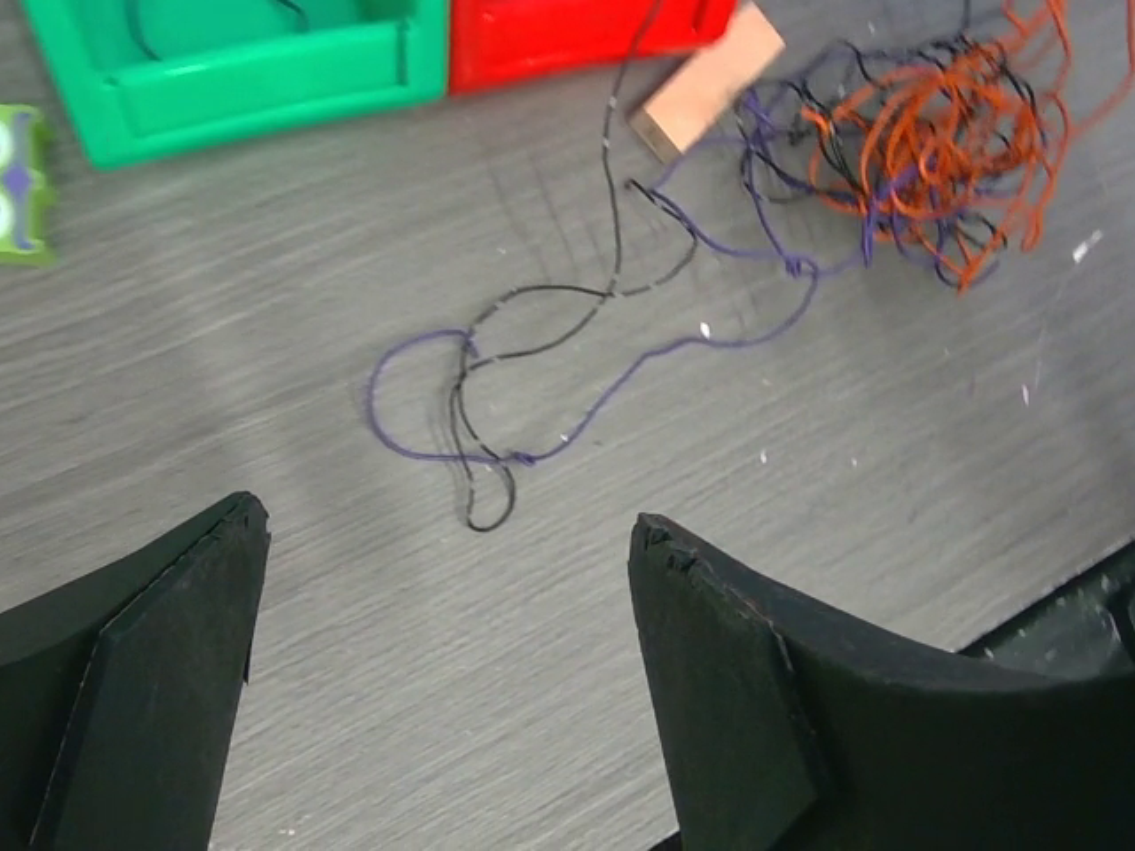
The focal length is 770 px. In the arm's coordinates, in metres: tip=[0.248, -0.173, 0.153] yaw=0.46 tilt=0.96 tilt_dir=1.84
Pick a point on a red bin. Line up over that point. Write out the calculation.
Red bin: at (520, 39)
Going straight down, the gripper lands at: (347, 500)
Offset right in the image ≈ 0.052 m
Offset up in the image ≈ 0.159 m
Image right, in the arm's axes = (cos(yaw), sin(yaw)) = (cos(0.46), sin(0.46)) = (0.896, 0.444)
Image up, in the arm's axes = (-sin(yaw), cos(yaw)) = (-0.444, 0.896)
Move = offset right * image right + offset up * image up = 0.052 * (0.896, 0.444) + 0.159 * (-0.444, 0.896) = (-0.024, 0.166) m
Target = tip + move = (0.248, -0.173) + (-0.024, 0.166) = (0.224, -0.007) m
Distance to move = sqrt((-0.024)^2 + 0.166^2) = 0.168 m
Lined up already (within 0.02 m)? 0.168 >= 0.02, so no
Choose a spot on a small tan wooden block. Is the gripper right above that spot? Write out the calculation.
Small tan wooden block: at (724, 66)
Going straight down, the gripper lands at: (347, 500)
Offset right in the image ≈ 0.152 m
Offset up in the image ≈ 0.179 m
Image right, in the arm's axes = (cos(yaw), sin(yaw)) = (cos(0.46), sin(0.46)) = (0.896, 0.444)
Image up, in the arm's axes = (-sin(yaw), cos(yaw)) = (-0.444, 0.896)
Move = offset right * image right + offset up * image up = 0.152 * (0.896, 0.444) + 0.179 * (-0.444, 0.896) = (0.057, 0.228) m
Target = tip + move = (0.248, -0.173) + (0.057, 0.228) = (0.305, 0.055) m
Distance to move = sqrt(0.057^2 + 0.228^2) = 0.235 m
Lined up (within 0.02 m)? 0.235 >= 0.02, so no
